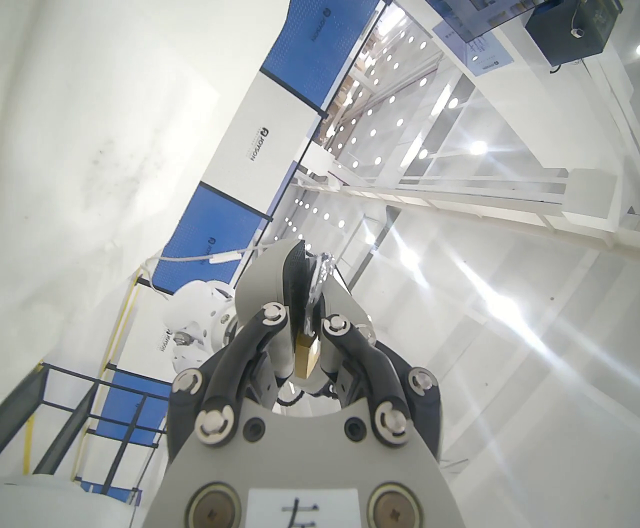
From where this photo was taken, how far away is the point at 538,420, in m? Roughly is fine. 2.97 m
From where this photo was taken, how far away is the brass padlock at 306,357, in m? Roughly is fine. 0.12 m
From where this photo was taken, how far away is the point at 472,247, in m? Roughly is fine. 4.44 m
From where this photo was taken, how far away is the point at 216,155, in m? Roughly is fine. 2.71 m
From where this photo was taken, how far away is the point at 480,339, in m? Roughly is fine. 3.86 m
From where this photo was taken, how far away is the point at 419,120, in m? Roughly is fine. 6.05 m
